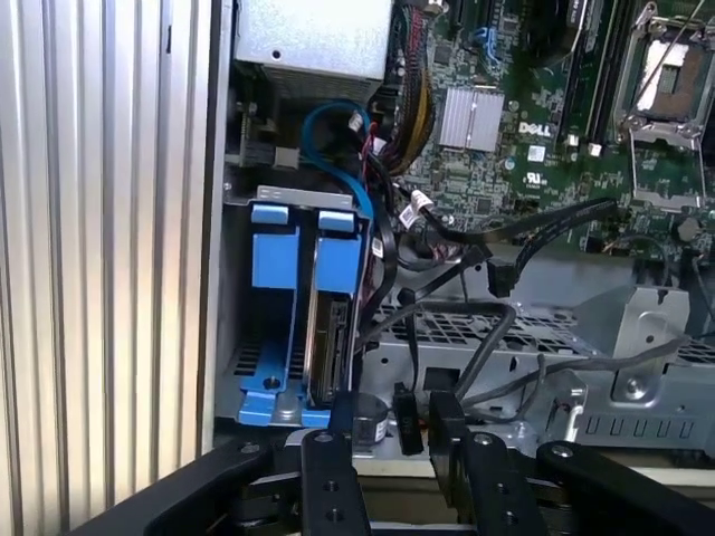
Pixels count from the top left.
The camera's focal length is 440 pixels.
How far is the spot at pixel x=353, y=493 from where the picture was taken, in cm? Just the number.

8.9

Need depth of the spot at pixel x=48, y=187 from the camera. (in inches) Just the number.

13.1

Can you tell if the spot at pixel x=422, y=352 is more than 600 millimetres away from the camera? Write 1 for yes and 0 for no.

0

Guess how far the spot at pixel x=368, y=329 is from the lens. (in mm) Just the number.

276

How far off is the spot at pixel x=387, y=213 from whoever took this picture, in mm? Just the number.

255

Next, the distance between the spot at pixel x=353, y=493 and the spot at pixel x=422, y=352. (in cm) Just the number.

20.7

